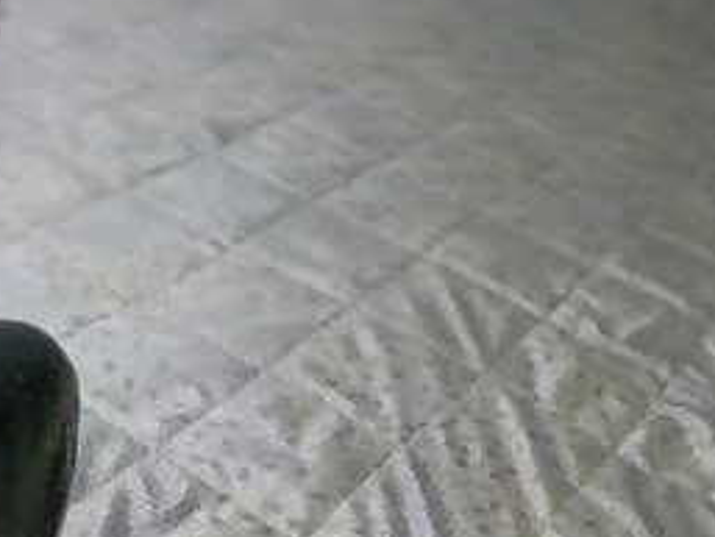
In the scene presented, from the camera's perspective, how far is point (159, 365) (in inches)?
25.83

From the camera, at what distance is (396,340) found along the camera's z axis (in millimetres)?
726

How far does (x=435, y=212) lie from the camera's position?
2.866ft

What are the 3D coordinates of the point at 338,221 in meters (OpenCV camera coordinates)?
(-0.015, -0.034, 0.831)

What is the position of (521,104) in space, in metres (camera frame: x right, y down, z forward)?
(0.155, -0.155, 1.081)

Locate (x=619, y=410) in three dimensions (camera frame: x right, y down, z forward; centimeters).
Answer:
(16.6, 9.0, 71.6)

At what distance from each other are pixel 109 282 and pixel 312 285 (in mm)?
133

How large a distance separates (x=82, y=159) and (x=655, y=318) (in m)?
0.43

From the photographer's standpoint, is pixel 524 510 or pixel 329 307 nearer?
pixel 524 510

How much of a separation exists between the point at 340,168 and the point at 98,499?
0.40m

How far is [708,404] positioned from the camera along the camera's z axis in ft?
2.44

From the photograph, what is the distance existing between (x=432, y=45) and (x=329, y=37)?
4.34 inches

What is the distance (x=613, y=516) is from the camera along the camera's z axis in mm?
632

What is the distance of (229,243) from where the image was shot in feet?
2.54

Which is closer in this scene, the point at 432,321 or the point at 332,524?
the point at 332,524

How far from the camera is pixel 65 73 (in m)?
0.92

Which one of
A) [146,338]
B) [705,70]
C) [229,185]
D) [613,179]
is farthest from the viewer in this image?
[705,70]

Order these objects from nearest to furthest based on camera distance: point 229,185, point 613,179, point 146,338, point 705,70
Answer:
point 146,338 → point 229,185 → point 613,179 → point 705,70

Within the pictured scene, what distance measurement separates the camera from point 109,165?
2.701 ft

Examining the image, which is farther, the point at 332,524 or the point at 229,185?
the point at 229,185

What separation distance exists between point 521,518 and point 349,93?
504 mm

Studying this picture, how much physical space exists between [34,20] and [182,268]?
1.202 ft

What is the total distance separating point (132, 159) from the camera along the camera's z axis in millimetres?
838
